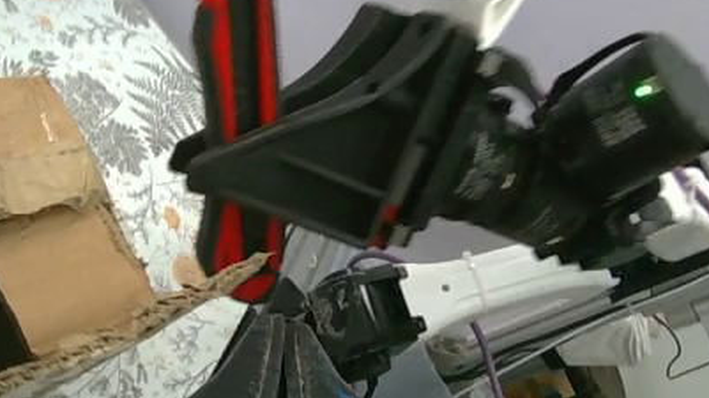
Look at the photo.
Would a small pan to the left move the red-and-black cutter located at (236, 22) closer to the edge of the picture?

no

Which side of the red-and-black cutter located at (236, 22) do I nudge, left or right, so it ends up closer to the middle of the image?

left

